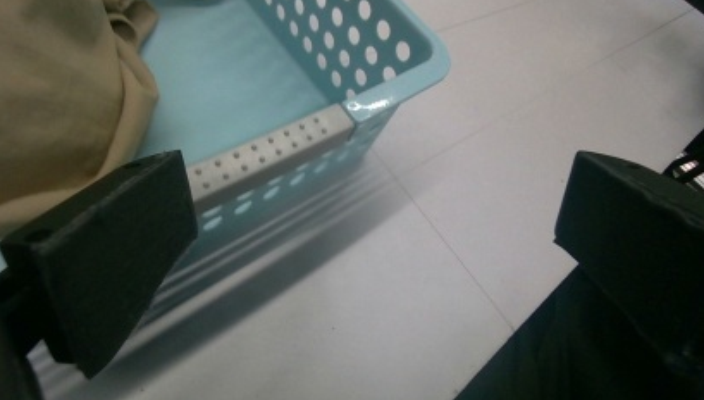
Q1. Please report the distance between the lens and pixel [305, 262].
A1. 7.4 inches.

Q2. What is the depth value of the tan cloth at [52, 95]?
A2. 5.2 inches.

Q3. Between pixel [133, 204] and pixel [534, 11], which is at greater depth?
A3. Pixel [534, 11].

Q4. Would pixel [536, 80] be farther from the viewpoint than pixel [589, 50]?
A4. No.

